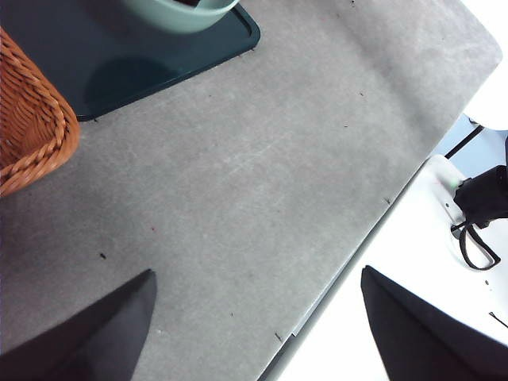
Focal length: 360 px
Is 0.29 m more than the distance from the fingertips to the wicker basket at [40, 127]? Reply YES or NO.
YES
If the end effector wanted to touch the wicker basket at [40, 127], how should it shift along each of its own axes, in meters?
Measured from the fingertips in the gripper's own frame, the wicker basket at [40, 127] lies 0.153 m to the left, 0.025 m up and 0.145 m forward.
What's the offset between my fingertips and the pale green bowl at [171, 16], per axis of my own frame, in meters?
The fingertips need to go 0.068 m to the left, 0.099 m up and 0.197 m forward.
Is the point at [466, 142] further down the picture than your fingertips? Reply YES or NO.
NO.
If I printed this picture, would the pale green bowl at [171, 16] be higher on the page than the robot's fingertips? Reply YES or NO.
YES.
